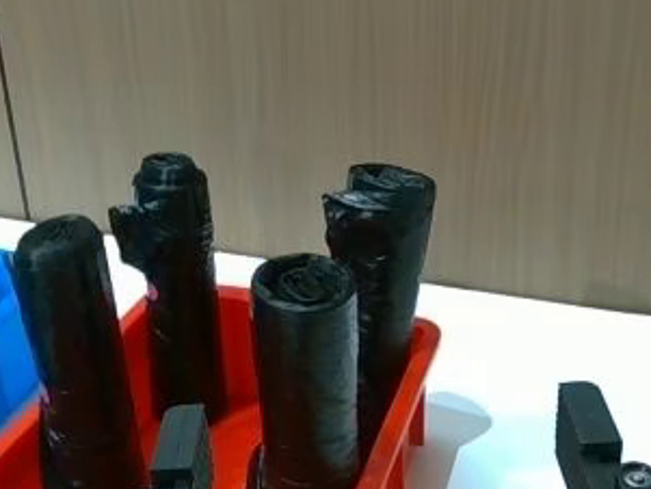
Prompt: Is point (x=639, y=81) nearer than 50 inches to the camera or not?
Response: Yep

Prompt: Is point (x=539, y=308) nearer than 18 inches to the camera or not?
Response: Nope

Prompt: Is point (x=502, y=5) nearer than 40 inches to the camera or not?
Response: Yep

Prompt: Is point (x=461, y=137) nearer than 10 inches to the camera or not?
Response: Nope

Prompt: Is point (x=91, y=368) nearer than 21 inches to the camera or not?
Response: Yep

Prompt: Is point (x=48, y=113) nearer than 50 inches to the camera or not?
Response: Yep

